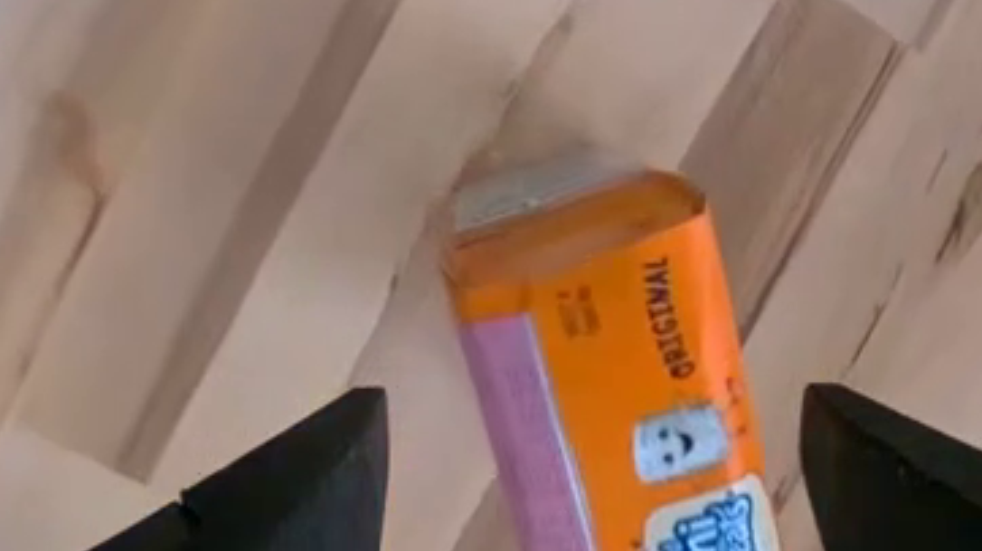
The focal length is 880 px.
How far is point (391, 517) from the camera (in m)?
0.262
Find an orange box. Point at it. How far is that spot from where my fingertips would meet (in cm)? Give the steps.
Where the fingertips would meet: pixel (606, 419), depth ≈ 10.9 cm
Orange box: pixel (587, 280), depth ≈ 12.3 cm
Ahead = object depth - fingertip depth = 12.3 - 10.9 = 1.4 cm
Right of the fingertips ≈ -0.1 cm
Down from the fingertips ≈ -1.7 cm
Total distance = sqrt(ahead^2 + right^2 + down^2) = sqrt(1.4^2 + (-0.1)^2 + (-1.7)^2) = 2.2 cm
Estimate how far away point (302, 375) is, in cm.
25.3
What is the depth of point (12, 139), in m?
0.237
